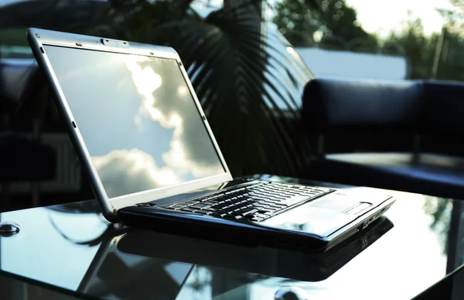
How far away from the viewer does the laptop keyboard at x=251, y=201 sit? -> 37.3in.
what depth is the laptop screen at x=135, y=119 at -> 39.9in.
